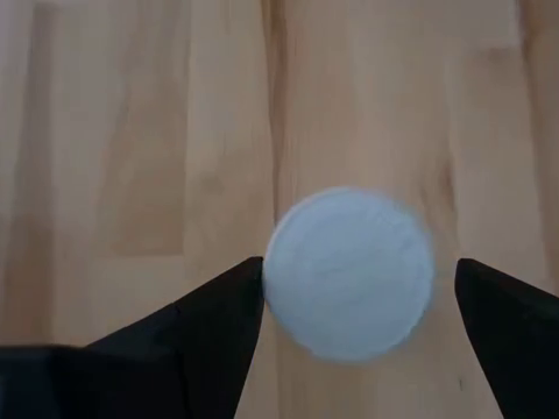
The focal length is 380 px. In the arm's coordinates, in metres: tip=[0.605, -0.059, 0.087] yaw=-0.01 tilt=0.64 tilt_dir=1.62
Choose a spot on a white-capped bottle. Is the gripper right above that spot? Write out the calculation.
White-capped bottle: pixel (349, 289)
Going straight down, the gripper lands at: (368, 278)
Offset right in the image ≈ -0.005 m
Offset up in the image ≈ -0.004 m
Image right, in the arm's axes = (cos(yaw), sin(yaw)) = (cos(-0.01), sin(-0.01)) = (1.000, -0.010)
Image up, in the arm's axes = (-sin(yaw), cos(yaw)) = (0.010, 1.000)
Move = offset right × image right + offset up × image up = -0.005 × (1.000, -0.010) + (-0.004) × (0.010, 1.000) = (-0.005, -0.004) m
New position = tip + move = (0.605, -0.059) + (-0.005, -0.004) = (0.600, -0.063) m
Distance to move = √((-0.005)² + (-0.004)²) = 0.006 m
Lined up (within 0.02 m)? 0.006 < 0.02, so yes
